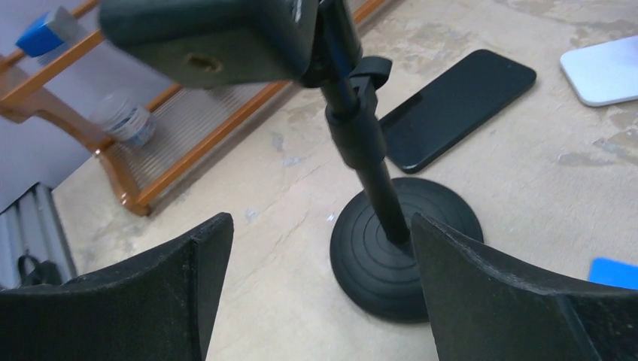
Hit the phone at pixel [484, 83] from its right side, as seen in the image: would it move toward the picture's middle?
yes
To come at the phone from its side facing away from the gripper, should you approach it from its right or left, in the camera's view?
right
